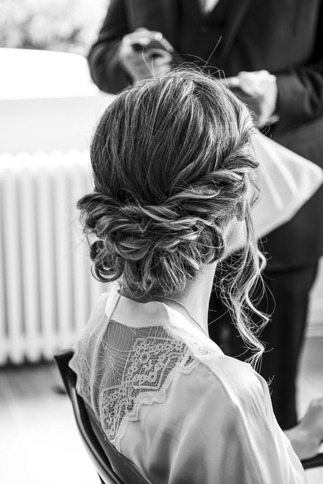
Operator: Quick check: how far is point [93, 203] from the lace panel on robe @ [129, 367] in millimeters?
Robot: Approximately 208mm
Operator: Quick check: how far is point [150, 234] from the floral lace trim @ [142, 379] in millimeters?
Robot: Approximately 174mm
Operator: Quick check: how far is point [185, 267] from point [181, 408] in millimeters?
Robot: Approximately 188mm
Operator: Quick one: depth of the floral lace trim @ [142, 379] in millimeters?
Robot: Approximately 931mm
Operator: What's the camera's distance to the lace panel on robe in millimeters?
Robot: Approximately 956mm
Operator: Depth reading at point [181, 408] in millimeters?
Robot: Approximately 884mm
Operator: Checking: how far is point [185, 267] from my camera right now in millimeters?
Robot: Approximately 990mm
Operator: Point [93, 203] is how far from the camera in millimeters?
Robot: Approximately 981mm
